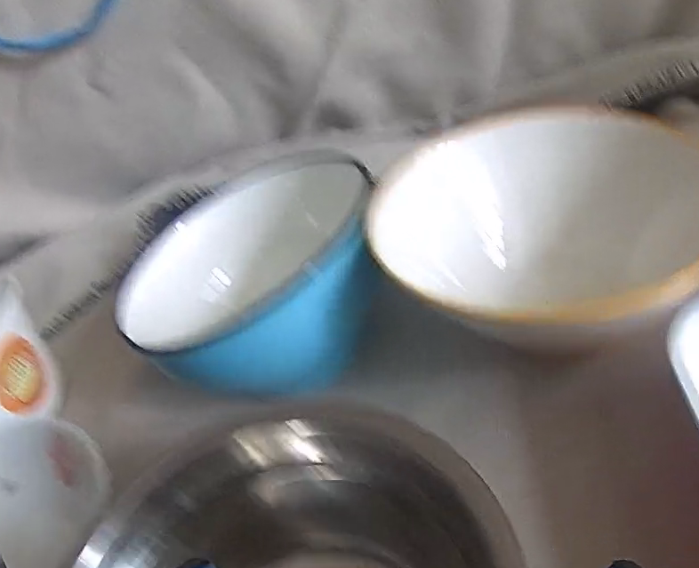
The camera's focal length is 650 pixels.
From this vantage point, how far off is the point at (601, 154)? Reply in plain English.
The depth is 299 millimeters.

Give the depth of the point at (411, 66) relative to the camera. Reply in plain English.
The point at (411, 66) sits about 497 millimeters away.

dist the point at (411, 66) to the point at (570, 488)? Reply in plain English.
~364 millimeters

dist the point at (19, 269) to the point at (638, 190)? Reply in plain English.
Roughly 505 millimeters in a straight line.

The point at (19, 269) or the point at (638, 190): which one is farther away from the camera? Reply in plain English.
Looks like the point at (19, 269).

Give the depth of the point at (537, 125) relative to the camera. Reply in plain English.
313 millimeters.

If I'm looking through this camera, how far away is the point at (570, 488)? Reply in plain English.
It's about 232 millimeters away.

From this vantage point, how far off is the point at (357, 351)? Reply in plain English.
331 millimeters, roughly.

